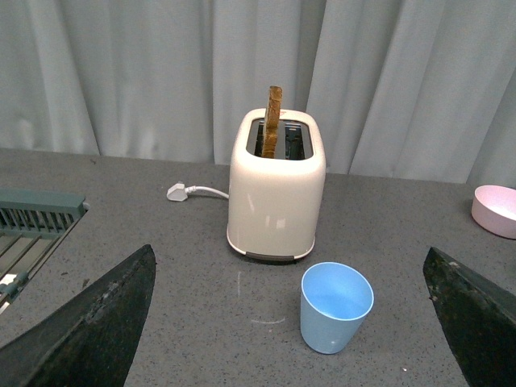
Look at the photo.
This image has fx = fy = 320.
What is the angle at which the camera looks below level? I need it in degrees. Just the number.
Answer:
33
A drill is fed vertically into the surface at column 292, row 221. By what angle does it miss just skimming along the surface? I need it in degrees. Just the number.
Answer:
0
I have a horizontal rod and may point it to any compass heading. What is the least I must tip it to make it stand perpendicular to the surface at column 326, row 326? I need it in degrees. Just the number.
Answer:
7
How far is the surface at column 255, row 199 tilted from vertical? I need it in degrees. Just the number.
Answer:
3
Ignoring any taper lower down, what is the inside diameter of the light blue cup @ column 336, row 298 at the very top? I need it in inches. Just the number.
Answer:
3.0
